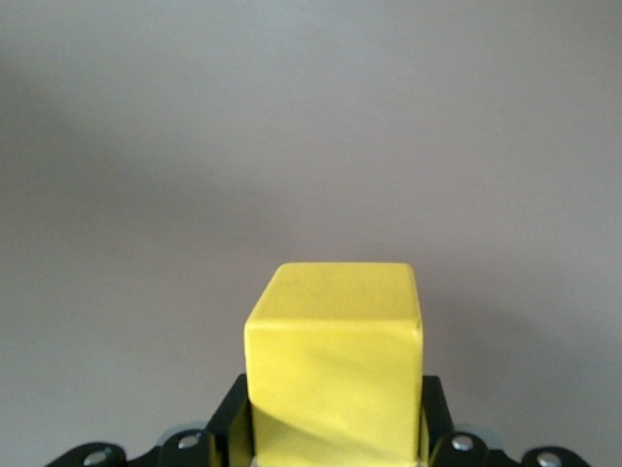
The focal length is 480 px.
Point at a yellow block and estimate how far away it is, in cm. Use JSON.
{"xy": [333, 331], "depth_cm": 12.3}
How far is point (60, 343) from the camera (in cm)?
36.8
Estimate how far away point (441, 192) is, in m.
0.316
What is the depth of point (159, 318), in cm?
35.5
